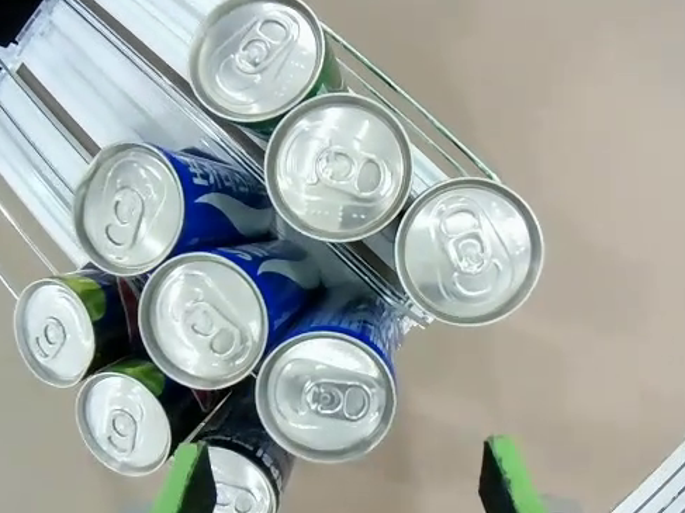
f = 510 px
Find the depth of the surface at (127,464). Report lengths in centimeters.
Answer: 21.2 cm
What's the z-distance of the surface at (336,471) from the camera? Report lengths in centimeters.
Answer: 33.2 cm
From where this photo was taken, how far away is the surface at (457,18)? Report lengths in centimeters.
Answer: 29.7 cm
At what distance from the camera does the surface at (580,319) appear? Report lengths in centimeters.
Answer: 30.6 cm
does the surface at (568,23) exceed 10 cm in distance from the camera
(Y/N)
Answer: Y
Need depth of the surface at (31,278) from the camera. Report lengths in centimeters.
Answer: 34.4 cm
